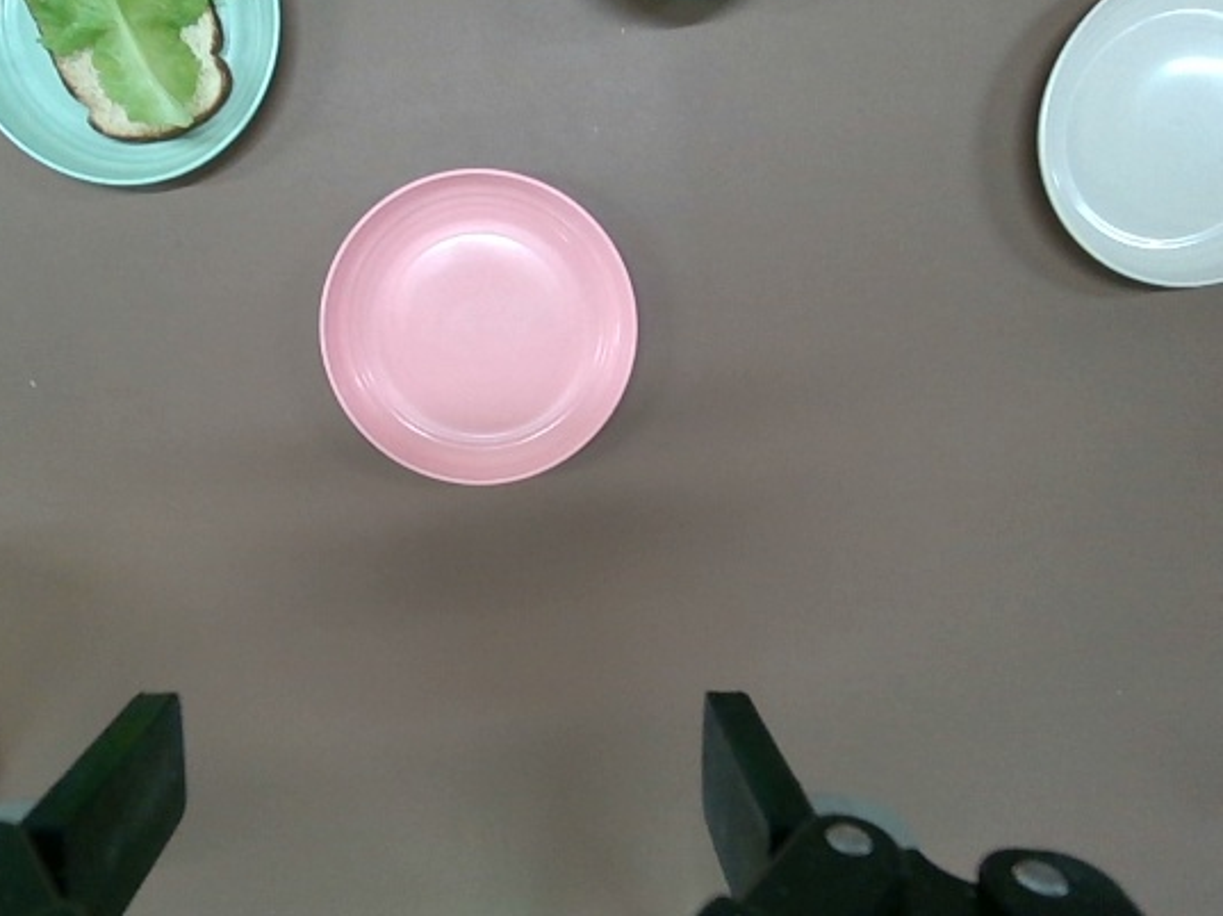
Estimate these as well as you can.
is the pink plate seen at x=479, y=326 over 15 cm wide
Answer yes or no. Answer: yes
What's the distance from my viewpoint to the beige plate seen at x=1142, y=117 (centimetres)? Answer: 52.9 cm
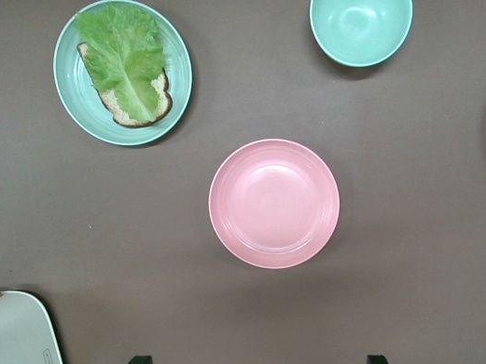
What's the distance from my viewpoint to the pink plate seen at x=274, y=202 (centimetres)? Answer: 56.6 cm
